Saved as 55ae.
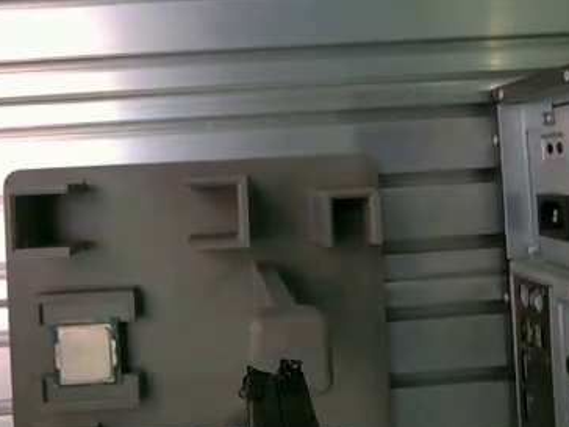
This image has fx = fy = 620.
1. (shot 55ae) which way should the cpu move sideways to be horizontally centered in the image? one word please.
right
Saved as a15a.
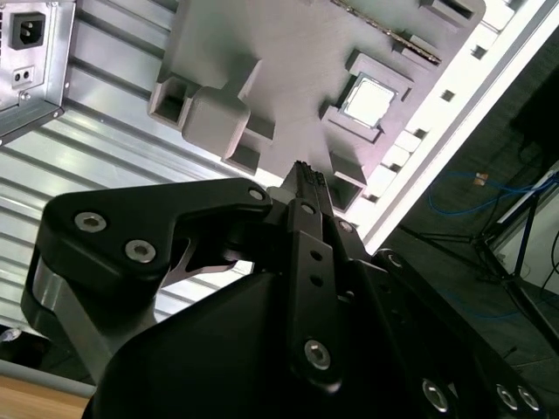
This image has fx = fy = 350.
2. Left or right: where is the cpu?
right
